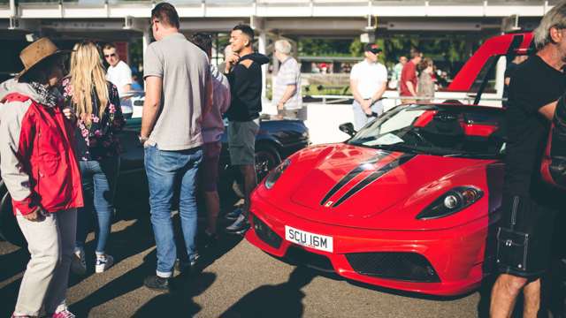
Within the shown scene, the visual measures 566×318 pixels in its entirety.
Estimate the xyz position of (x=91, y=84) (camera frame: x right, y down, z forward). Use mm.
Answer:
(-1322, -516, 3490)

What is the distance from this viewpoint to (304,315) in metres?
3.03

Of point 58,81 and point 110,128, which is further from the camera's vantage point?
point 110,128

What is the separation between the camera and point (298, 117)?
777cm

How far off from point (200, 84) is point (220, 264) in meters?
1.40

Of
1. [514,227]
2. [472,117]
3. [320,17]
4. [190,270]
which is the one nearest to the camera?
[514,227]

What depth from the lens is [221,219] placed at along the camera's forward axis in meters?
5.15

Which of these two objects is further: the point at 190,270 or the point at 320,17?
the point at 320,17

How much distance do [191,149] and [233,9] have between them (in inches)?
602

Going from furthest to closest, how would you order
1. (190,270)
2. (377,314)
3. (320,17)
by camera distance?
(320,17)
(190,270)
(377,314)

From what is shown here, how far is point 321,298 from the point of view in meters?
3.29

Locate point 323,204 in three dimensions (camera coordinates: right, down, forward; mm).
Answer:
(274, 310, 3445)

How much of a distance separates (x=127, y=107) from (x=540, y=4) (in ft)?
49.1

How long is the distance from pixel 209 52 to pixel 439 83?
20074 millimetres

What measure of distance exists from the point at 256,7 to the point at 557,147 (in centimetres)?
1638

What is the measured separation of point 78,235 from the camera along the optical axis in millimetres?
3699

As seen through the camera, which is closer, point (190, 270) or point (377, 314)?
point (377, 314)

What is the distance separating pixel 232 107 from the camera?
4758 mm

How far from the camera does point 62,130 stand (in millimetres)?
2713

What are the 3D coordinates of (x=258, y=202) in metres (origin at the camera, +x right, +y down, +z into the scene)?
(-0.18, 0.33, 3.83)

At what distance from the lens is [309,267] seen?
334cm

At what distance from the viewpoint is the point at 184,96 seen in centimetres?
327

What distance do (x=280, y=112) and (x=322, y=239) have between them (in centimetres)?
430
